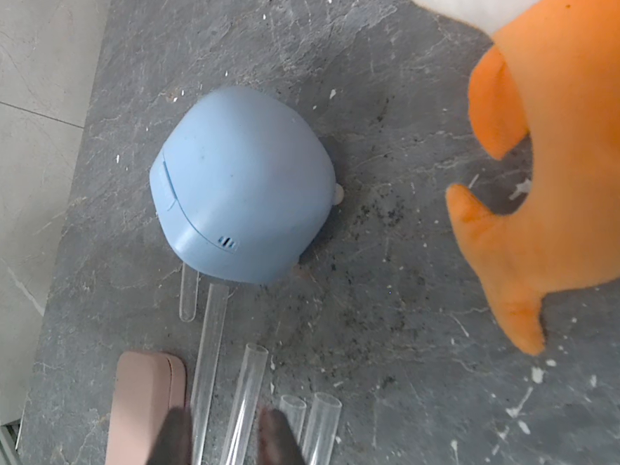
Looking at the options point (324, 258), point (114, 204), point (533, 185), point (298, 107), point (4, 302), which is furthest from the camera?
point (4, 302)

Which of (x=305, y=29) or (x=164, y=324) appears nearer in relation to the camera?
(x=305, y=29)

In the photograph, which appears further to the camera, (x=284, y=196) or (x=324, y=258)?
(x=324, y=258)

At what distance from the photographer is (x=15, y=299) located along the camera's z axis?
2.149 ft

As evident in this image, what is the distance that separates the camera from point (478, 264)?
0.726 ft

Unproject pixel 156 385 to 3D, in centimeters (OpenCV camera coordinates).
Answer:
(-12.1, 10.8, 36.7)

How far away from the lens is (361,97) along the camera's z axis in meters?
0.298

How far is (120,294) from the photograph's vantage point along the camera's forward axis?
0.483m

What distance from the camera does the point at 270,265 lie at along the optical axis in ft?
0.908

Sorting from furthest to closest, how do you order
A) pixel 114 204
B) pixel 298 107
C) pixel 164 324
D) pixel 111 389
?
pixel 114 204 > pixel 111 389 > pixel 164 324 > pixel 298 107

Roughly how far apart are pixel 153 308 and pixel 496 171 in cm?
31.9

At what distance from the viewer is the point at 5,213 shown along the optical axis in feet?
2.082

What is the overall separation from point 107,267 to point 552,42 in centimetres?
47.8

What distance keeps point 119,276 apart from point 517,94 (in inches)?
16.57

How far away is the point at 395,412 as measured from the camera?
26.1 centimetres

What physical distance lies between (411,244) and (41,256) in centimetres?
62.5

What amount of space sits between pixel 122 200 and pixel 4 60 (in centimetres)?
32.6

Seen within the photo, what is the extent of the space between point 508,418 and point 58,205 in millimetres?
680

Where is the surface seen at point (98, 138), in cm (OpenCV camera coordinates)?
(-28.9, -11.9, 59.6)

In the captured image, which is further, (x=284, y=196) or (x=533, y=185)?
(x=284, y=196)

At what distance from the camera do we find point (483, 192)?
0.794 ft

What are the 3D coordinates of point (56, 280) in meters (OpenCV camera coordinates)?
(-0.350, 0.062, 0.617)

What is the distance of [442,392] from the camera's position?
24.7cm
